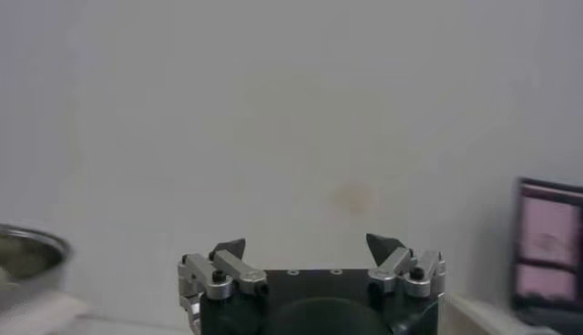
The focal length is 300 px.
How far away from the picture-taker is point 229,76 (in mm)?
642

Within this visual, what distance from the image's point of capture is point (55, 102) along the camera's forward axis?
61.4 centimetres

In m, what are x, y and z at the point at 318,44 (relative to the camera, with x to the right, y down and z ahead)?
(0.053, -0.280, 0.651)

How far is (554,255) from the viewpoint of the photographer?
0.56m

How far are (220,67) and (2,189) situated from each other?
0.50 m

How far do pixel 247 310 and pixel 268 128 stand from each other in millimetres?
530

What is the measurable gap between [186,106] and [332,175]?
0.34m

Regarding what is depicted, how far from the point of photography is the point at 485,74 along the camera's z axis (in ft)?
2.17

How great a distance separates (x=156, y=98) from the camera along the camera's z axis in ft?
2.08

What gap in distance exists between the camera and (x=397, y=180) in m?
0.65

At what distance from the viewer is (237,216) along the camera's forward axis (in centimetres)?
63.5

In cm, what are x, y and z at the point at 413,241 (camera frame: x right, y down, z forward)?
(25.7, 14.8, 64.4)

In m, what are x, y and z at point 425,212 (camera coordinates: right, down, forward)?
(0.286, 0.085, 0.648)

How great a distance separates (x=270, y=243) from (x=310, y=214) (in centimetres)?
10.5

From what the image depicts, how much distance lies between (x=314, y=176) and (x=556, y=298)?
504 mm

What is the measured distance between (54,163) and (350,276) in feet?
2.27

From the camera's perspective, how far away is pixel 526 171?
658mm

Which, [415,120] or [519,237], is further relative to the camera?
[415,120]

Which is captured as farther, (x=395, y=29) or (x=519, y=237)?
(x=395, y=29)

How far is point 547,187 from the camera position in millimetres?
573

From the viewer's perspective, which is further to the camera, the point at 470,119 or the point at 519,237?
the point at 470,119
